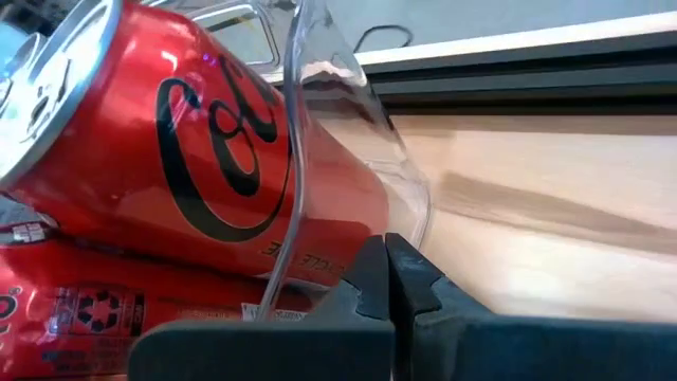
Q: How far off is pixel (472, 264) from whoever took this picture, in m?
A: 0.136 m
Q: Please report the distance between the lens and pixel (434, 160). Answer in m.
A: 0.163 m
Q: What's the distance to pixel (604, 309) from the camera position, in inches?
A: 4.3 in
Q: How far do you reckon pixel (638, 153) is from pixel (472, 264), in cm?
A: 6.9 cm
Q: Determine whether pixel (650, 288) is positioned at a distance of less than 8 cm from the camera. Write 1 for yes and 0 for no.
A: 0
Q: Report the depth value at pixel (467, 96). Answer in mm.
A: 154 mm
